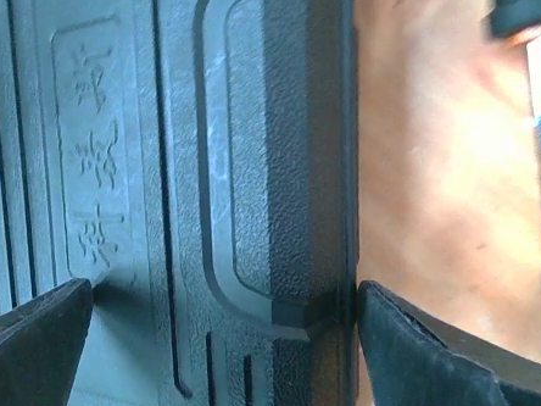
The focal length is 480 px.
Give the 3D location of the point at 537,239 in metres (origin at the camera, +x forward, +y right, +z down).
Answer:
(0.155, 0.086, 0.012)

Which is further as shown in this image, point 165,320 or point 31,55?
point 31,55

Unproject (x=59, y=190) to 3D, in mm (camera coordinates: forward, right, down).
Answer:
(154, -71, -4)

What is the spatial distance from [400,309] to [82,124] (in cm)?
10.9

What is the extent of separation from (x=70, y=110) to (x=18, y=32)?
36 mm

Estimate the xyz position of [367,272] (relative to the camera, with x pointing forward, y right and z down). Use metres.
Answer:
(0.179, 0.036, 0.026)

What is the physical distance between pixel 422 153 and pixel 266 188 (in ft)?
0.247

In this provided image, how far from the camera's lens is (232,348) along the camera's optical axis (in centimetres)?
12.5

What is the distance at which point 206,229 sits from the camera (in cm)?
12.7

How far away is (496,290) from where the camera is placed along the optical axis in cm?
16.1

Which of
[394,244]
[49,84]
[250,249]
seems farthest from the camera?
[394,244]

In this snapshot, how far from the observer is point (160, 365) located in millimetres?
138

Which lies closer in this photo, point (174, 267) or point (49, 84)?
point (174, 267)

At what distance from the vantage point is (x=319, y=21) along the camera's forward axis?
11.8 cm

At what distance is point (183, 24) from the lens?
126 mm

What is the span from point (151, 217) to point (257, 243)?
3.6 cm

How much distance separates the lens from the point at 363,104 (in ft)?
0.573

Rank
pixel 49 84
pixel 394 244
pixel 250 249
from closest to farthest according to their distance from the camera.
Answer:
pixel 250 249
pixel 49 84
pixel 394 244

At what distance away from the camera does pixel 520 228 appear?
0.157 meters

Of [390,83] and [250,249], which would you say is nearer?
[250,249]

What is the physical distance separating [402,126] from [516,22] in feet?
0.149

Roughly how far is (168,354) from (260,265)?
4.3cm

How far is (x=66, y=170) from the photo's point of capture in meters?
0.152
